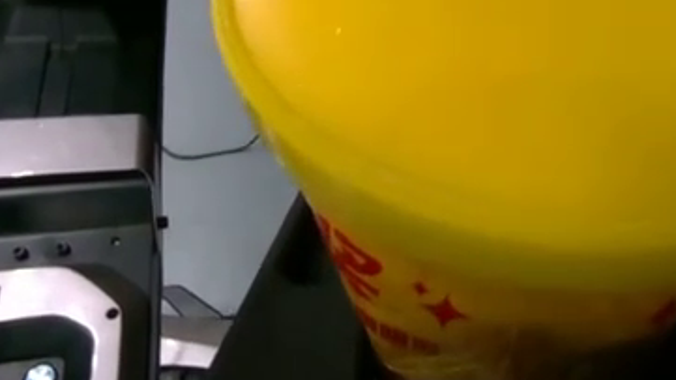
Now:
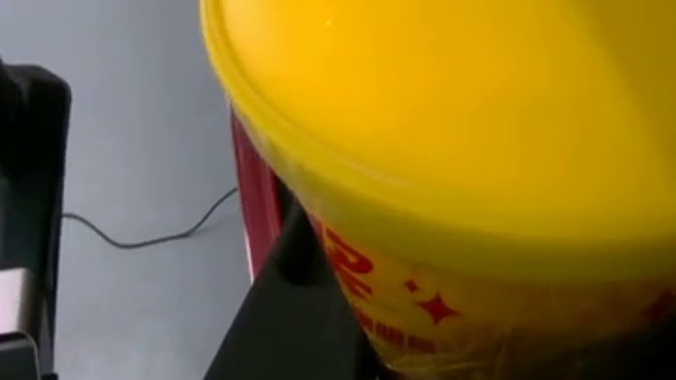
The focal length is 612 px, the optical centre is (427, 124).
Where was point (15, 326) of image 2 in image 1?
[134, 165]
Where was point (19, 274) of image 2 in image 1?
[133, 119]
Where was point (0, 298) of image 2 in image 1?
[118, 139]
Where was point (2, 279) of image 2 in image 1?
[118, 123]
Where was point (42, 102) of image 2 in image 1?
out of view
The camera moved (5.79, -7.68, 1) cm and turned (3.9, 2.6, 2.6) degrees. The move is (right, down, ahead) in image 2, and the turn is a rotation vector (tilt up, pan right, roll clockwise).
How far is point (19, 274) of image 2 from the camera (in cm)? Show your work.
In image 1: (133, 119)
Lens distortion: small
Without the rotation = (133, 119) rotated by (-3.9, -2.6, -2.6) degrees = (98, 175)
Parallax in y = 175 - 274 = -99 px
Pixels from centre = 175 - 124 = 51 px
Depth = (focal length × move down - pixels from centre × move ahead) / parallax = (612 × (-7.68) - 51 × 1) / (-99) = (-4700.16 - 51) / (-99) = -4751.16 / (-99) = 48.0 cm
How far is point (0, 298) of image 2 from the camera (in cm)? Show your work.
In image 1: (118, 139)
Lens distortion: small
Without the rotation = (118, 139) rotated by (-3.9, -2.6, -2.6) degrees = (83, 197)
Parallax in y = 197 - 298 = -101 px
Pixels from centre = 197 - 124 = 73 px
Depth = (focal length × move down - pixels from centre × move ahead) / parallax = (612 × (-7.68) - 73 × 1) / (-101) = (-4700.16 - 73) / (-101) = -4773.16 / (-101) = 47.3 cm
